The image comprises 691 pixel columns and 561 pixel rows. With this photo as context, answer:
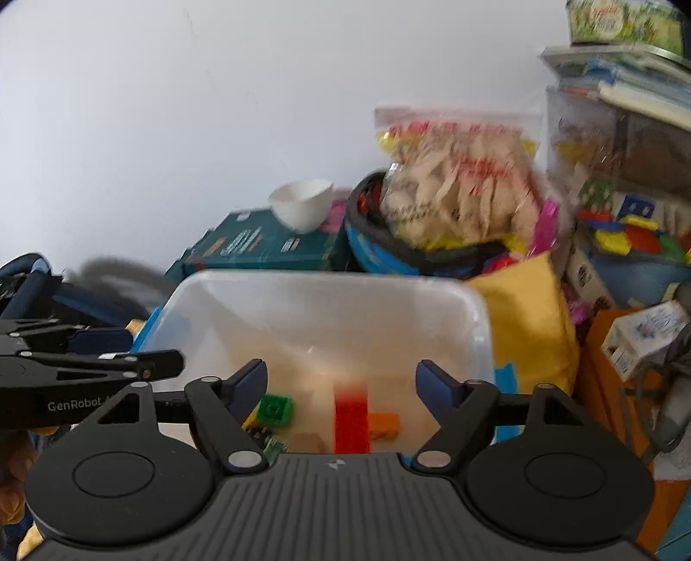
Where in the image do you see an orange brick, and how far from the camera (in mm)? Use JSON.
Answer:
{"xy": [383, 425], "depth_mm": 290}

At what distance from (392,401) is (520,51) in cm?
55.3

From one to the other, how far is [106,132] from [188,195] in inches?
11.81

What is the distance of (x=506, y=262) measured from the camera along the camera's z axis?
0.382 meters

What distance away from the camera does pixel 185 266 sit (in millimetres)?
496

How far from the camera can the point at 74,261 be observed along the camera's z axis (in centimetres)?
87.4

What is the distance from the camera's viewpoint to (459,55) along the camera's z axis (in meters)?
0.385

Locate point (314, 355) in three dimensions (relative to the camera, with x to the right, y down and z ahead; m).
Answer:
(-0.032, 0.072, 0.341)

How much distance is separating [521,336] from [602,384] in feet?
0.373

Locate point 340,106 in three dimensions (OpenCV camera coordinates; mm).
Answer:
(-5, -308, 483)

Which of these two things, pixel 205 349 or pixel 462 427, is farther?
pixel 205 349

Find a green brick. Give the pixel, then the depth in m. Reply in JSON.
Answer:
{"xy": [274, 410], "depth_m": 0.318}

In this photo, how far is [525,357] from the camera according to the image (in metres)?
0.293

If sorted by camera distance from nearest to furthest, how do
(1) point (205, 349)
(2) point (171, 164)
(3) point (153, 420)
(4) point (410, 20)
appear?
(3) point (153, 420) < (1) point (205, 349) < (4) point (410, 20) < (2) point (171, 164)

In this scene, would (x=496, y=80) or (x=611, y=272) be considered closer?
(x=611, y=272)

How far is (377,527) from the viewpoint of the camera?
0.040 metres

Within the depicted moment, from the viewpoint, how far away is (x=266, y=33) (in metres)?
0.408

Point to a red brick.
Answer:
(352, 421)

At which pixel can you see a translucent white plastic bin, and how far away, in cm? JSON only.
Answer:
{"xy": [328, 289], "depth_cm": 27.1}

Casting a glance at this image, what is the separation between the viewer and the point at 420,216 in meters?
0.380

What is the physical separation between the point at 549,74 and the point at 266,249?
55.5 cm
